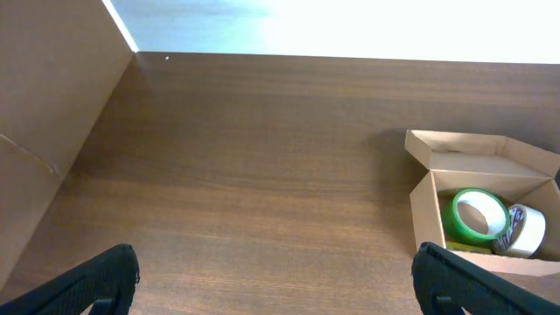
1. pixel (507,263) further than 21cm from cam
Yes
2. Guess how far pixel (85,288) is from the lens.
The z-distance from the camera to pixel (85,288) is 7.0cm.
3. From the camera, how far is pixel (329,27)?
The estimated depth of pixel (329,27) from the camera is 71.1cm.
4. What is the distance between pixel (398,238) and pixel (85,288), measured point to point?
Between pixel (398,238) and pixel (85,288), the distance is 52.9cm.
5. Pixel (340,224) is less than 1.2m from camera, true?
Yes
